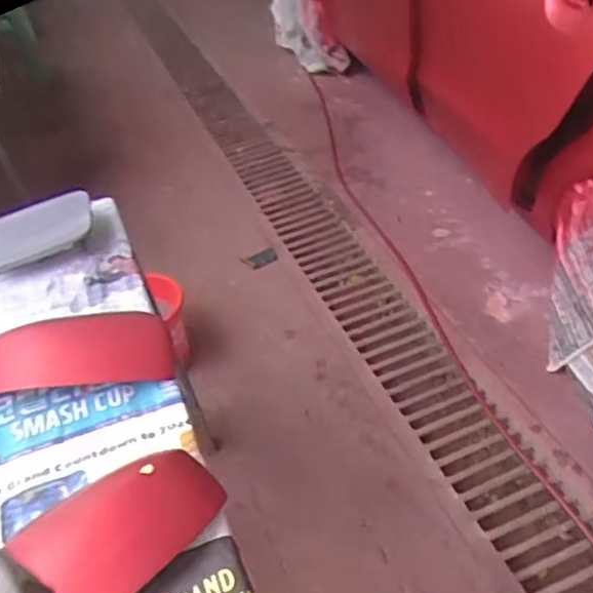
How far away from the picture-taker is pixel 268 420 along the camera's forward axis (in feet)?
5.41

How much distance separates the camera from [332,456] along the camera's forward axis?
156.1 cm

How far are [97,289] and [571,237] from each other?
3.508ft

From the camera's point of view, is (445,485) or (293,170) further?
(293,170)

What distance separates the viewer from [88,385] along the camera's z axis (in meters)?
0.80

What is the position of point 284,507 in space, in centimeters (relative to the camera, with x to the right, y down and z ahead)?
(-2.7, 48.0, 148.1)

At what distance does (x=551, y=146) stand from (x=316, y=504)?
0.96 metres

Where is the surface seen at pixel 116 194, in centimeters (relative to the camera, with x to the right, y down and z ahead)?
(-63.8, -36.1, 233.7)

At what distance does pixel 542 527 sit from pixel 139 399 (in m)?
1.00

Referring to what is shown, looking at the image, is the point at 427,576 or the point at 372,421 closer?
the point at 427,576

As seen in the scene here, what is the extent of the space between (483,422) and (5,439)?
121.3cm

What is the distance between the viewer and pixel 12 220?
1.06m

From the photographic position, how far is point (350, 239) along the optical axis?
7.576 ft

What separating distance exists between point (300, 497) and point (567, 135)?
3.295 ft

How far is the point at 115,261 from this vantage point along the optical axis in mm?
1042

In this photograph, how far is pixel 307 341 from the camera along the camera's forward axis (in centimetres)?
186.5

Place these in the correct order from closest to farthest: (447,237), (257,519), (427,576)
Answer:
(427,576), (257,519), (447,237)

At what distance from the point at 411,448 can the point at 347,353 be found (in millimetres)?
360

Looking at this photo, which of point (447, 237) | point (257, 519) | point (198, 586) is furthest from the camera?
point (447, 237)

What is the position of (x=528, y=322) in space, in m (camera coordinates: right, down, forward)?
(0.659, 0.074, 1.861)

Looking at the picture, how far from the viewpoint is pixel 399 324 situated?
195.4 centimetres

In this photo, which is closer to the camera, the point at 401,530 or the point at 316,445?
the point at 401,530

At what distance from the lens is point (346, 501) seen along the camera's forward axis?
148.3 centimetres
